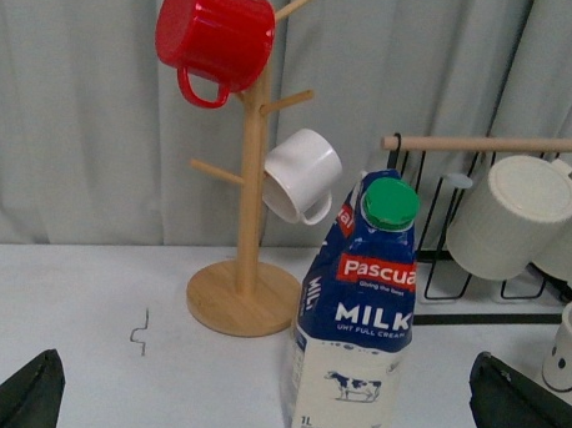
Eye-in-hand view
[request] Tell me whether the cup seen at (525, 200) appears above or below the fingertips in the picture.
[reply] The cup seen at (525, 200) appears above the fingertips in the picture.
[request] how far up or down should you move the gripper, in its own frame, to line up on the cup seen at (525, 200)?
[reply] It's 4.1in down in the gripper's frame.
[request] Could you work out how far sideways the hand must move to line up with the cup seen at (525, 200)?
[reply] Approximately 10.1in right.
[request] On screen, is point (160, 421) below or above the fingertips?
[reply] In the photo, point (160, 421) is below the fingertips.
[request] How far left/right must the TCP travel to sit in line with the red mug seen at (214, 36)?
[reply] About 0.3in left, I think.
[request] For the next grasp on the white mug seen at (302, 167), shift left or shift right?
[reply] The answer is right.
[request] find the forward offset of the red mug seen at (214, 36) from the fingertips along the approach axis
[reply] Around 12.1in forward.
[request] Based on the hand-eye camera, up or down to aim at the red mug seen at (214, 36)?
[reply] That's a move up.
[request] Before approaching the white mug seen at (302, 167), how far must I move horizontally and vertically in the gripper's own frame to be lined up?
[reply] Shift 3.0in right and 3.8in down.
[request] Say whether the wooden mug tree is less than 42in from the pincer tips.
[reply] yes
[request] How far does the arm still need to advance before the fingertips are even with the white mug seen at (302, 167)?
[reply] About 14.4in, forward only.
